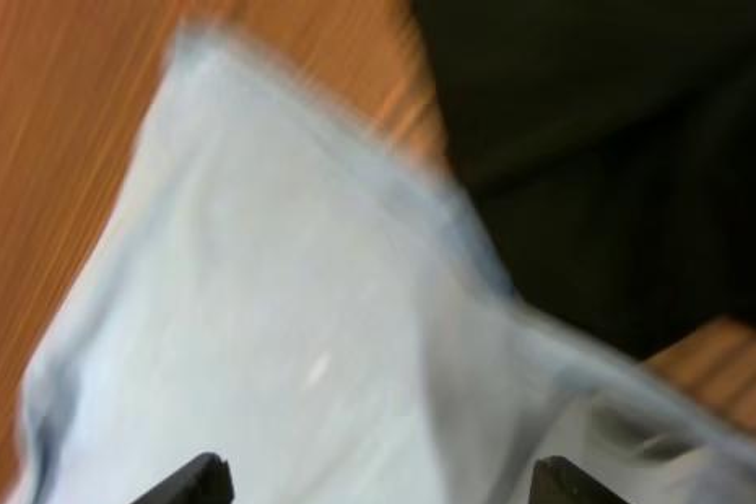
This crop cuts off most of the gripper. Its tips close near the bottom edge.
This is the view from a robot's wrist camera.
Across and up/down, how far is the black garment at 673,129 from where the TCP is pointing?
right by 3.2 inches, up by 2.0 inches
